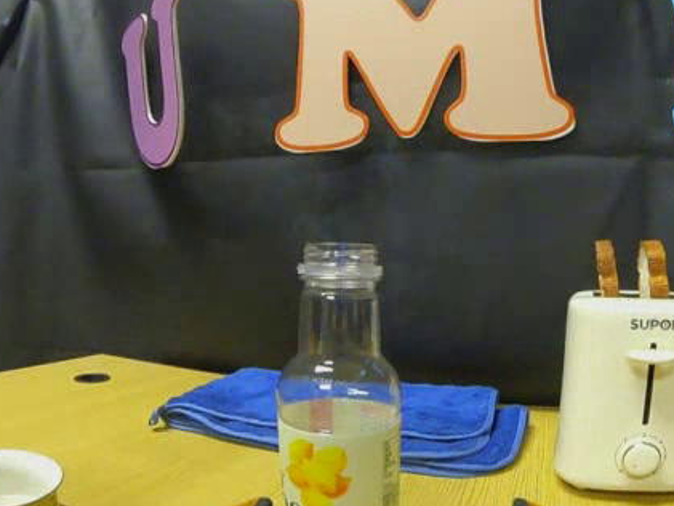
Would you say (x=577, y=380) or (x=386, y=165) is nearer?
(x=577, y=380)

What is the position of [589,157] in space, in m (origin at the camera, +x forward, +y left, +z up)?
(0.484, -0.263, 0.120)

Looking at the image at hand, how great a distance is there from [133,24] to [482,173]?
0.693m

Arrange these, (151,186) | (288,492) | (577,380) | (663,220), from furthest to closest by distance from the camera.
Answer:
(151,186)
(663,220)
(577,380)
(288,492)

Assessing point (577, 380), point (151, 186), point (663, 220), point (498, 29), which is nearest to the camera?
point (577, 380)

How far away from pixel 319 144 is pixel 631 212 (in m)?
0.374

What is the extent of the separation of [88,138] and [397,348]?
675 millimetres

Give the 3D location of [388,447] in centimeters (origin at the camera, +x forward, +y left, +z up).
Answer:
(20.6, -2.0, -9.6)

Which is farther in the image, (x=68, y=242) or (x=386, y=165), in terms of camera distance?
(x=68, y=242)

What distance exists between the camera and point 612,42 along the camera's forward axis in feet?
1.535

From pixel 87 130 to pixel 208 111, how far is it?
0.296 meters

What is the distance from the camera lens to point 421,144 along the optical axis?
0.563 m

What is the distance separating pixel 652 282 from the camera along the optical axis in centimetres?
34.4

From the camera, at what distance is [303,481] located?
0.201 m

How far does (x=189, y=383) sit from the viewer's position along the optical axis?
655 millimetres

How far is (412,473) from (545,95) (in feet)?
1.486

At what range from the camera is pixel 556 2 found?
49.4 centimetres

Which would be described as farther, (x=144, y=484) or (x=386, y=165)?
(x=386, y=165)

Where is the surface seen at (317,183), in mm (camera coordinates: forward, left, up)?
(620, 25, 97)

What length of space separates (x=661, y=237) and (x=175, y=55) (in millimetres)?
655

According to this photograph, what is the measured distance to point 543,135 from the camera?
50.5 cm

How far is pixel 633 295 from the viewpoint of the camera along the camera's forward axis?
0.401 m

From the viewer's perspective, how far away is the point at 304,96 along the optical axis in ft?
2.048
